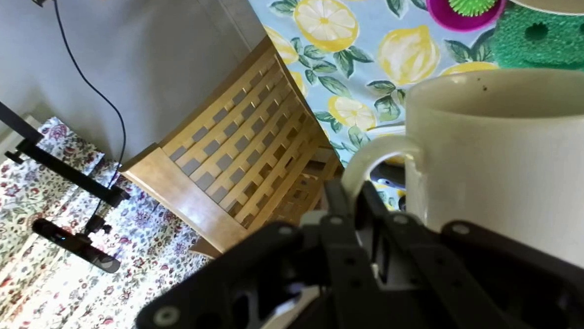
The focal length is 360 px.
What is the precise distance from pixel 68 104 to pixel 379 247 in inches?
51.00

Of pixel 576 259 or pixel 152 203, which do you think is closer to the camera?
pixel 576 259

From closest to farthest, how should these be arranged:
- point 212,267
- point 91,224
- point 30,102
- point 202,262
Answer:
point 212,267
point 91,224
point 30,102
point 202,262

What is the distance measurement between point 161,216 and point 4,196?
0.536 meters

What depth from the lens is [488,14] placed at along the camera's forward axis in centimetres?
29.9

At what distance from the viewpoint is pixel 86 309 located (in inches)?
47.50

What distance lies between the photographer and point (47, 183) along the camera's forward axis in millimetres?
1070

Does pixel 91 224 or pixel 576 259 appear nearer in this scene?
pixel 576 259

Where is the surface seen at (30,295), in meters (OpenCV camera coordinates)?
(-0.772, 0.387, 1.062)

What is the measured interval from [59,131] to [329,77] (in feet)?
3.198

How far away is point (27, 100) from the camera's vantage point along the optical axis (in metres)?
1.065

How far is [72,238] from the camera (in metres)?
0.667

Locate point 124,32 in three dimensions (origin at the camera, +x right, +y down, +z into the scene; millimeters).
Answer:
(-604, -475, 1291)

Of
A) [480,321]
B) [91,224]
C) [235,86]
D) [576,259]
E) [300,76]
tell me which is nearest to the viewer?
[480,321]

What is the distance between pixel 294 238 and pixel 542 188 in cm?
9.2

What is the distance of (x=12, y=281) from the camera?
1020 millimetres

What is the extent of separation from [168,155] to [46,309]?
737 millimetres

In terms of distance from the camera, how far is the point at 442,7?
0.315 meters

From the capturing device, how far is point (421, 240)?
110mm

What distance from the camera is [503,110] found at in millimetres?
188

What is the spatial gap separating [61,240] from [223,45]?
4.084 feet

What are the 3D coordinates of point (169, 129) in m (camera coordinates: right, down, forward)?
(-0.517, -0.148, 1.513)

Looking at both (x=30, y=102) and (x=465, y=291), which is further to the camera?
(x=30, y=102)
